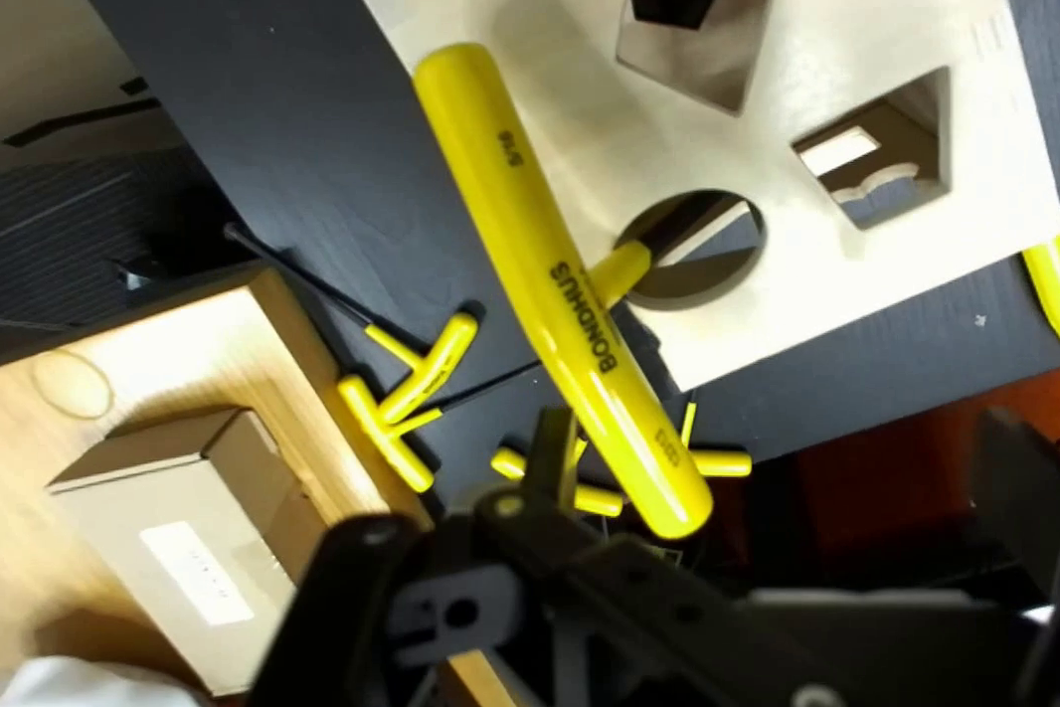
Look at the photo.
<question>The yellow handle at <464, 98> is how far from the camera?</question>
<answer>~158 millimeters</answer>
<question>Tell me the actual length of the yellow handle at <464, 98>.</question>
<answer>~131 millimeters</answer>
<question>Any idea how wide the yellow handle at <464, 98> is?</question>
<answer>~19 millimeters</answer>
